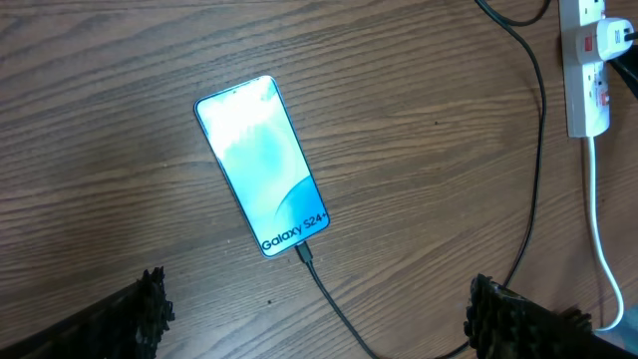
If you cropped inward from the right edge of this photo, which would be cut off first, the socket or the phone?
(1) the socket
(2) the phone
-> 1
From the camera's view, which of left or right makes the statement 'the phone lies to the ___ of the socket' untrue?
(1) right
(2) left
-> 1
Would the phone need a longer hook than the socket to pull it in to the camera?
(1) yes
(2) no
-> 2
